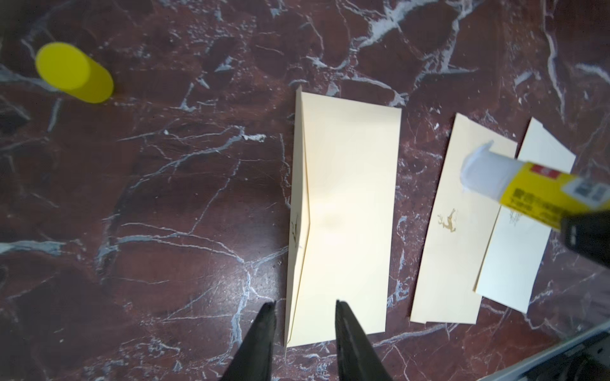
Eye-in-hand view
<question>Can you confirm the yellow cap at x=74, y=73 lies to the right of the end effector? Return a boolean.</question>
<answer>False</answer>
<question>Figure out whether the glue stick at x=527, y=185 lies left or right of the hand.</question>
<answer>Right.</answer>
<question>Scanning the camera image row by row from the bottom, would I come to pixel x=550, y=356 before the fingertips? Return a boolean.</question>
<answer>True.</answer>
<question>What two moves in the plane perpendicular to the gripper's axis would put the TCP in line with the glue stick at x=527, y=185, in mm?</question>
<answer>Right: 111 mm, then up: 42 mm.</answer>
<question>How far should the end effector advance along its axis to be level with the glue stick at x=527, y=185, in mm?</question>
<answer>~33 mm.</answer>
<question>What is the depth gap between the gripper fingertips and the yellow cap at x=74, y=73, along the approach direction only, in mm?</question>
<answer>~79 mm.</answer>
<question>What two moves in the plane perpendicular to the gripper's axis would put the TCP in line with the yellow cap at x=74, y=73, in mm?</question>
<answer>Left: 135 mm, then up: 89 mm.</answer>
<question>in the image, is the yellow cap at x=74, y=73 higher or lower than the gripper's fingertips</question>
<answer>Higher.</answer>
